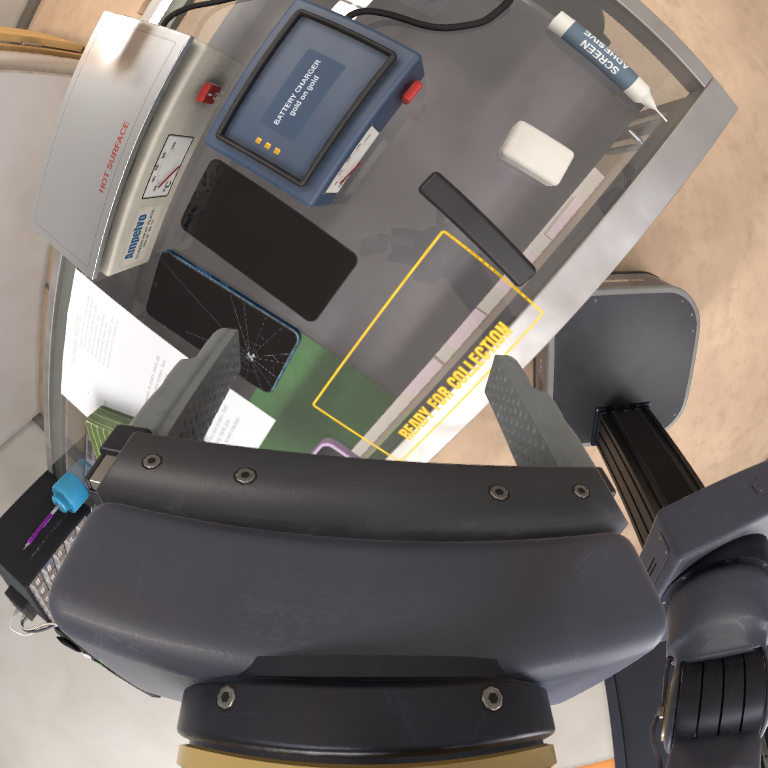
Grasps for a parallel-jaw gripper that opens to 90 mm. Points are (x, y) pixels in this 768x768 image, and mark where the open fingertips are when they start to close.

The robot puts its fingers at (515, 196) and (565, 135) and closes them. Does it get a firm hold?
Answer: Yes

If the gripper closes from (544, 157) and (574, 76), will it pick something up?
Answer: No

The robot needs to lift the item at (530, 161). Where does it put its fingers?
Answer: [[513, 185], [544, 129]]

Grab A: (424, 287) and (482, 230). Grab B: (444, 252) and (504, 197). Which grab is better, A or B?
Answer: B

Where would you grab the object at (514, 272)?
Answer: [[456, 245], [495, 207]]

